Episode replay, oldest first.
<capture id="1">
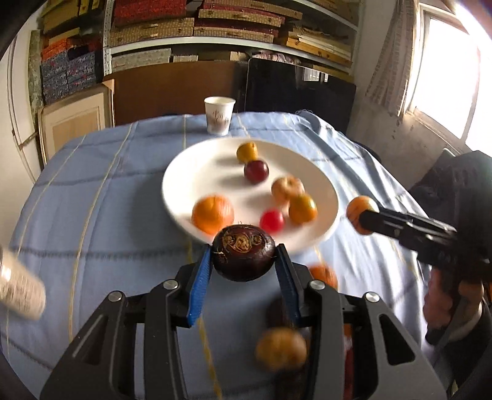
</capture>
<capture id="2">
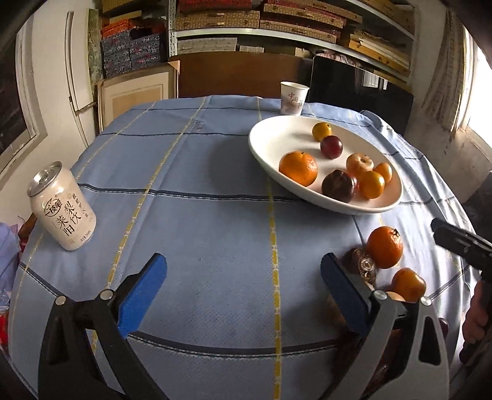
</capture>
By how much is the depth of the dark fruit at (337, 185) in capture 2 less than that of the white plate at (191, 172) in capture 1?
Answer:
3.7 inches
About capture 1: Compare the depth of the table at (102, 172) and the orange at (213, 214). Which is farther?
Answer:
the table
